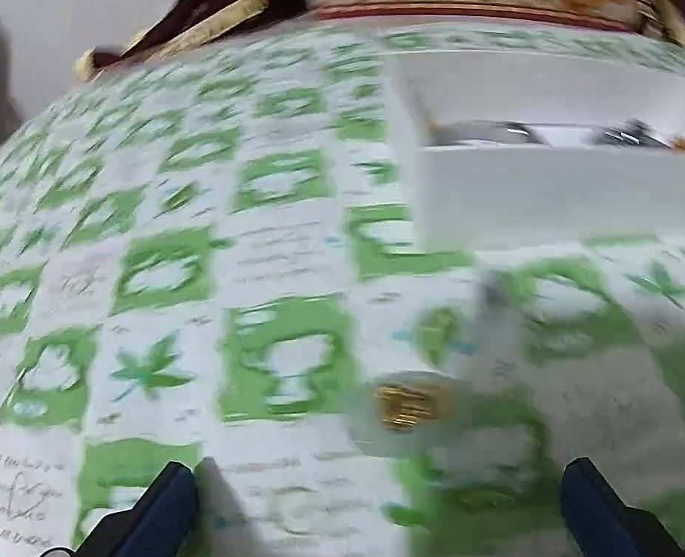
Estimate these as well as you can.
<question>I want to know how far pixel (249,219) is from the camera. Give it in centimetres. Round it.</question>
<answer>19 cm</answer>
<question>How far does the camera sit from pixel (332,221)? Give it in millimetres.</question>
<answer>179 mm</answer>
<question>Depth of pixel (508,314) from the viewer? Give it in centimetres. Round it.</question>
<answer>14 cm</answer>
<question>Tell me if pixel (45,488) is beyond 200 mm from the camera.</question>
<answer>No</answer>
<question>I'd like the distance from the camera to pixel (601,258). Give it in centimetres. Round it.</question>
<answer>16 cm</answer>
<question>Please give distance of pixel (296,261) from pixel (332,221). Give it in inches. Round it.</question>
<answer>1 in</answer>
